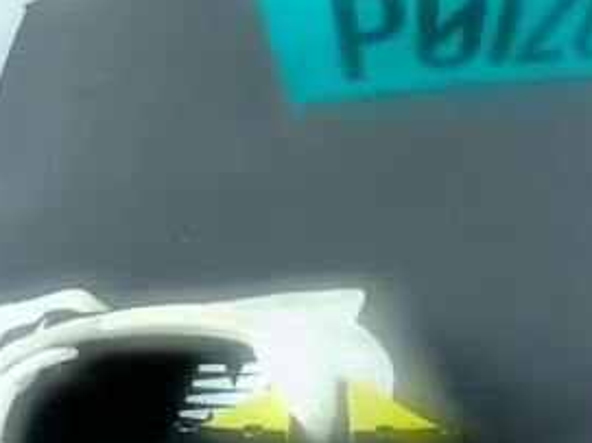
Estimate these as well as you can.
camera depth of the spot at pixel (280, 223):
35.2 cm
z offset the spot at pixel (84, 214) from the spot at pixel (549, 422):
13.1 cm
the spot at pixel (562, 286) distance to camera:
29.2 cm
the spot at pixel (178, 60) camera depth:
43.6 cm
